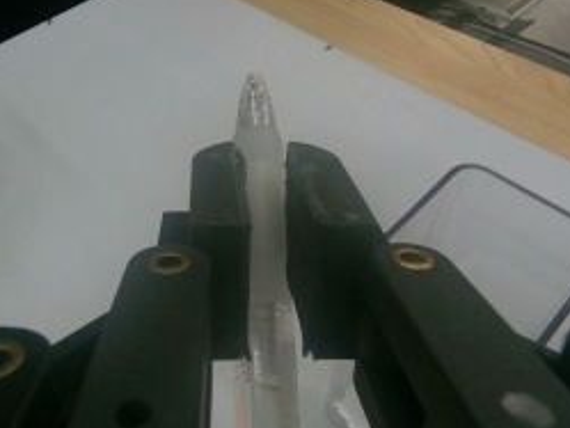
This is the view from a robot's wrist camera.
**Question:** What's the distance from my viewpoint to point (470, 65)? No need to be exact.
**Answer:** 38 cm

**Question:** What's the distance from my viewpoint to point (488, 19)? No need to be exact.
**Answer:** 153 cm

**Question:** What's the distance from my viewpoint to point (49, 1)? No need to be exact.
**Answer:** 87 cm

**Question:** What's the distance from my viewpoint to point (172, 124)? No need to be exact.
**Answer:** 31 cm

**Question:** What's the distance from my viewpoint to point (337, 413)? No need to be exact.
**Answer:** 21 cm

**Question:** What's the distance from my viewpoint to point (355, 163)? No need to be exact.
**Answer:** 29 cm

